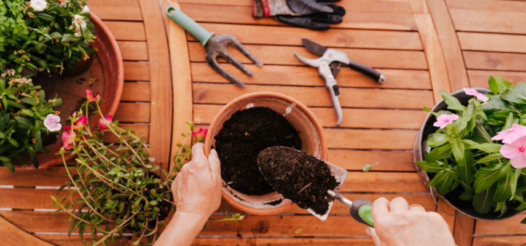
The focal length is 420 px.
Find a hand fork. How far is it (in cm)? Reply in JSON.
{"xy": [214, 45], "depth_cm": 91.5}
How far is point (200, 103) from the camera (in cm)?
91.8
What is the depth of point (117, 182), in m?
0.761
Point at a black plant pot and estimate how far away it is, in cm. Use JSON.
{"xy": [429, 176], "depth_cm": 84.3}
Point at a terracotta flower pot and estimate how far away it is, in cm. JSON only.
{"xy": [76, 89], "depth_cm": 88.0}
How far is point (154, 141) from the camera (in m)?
0.900
